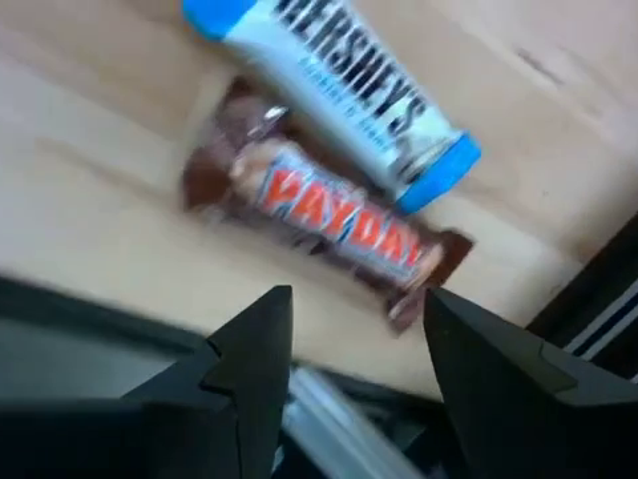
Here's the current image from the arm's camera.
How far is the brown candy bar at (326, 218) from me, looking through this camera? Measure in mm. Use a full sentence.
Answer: From the lens, the brown candy bar at (326, 218) is about 134 millimetres away.
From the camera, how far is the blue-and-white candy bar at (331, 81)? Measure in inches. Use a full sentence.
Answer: The camera sees the blue-and-white candy bar at (331, 81) at a depth of 4.8 inches.
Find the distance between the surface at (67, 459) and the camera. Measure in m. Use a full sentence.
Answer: Measured from the camera, the surface at (67, 459) is 0.037 metres away.
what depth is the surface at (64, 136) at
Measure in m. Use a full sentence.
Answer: The estimated depth of the surface at (64, 136) from the camera is 0.126 metres.
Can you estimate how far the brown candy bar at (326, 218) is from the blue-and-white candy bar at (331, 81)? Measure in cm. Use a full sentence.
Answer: The actual distance between the blue-and-white candy bar at (331, 81) and the brown candy bar at (326, 218) is close to 4.0 centimetres.
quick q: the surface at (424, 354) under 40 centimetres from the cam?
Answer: yes
